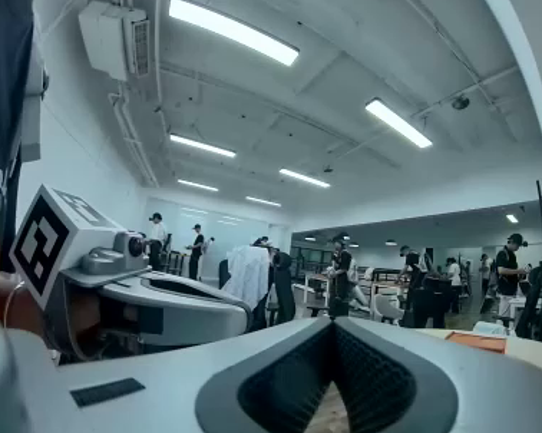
the surface at column 294, row 231 camera distance: 589 centimeters.
range offset the surface at column 326, row 255 behind the office at pixel column 428, row 283: 369 centimeters.
which nearer the box at pixel column 478, row 341 or the surface at column 471, row 165: The box at pixel column 478, row 341.
distance between the office at pixel column 428, row 283 and the surface at column 271, row 257: 166 centimeters.
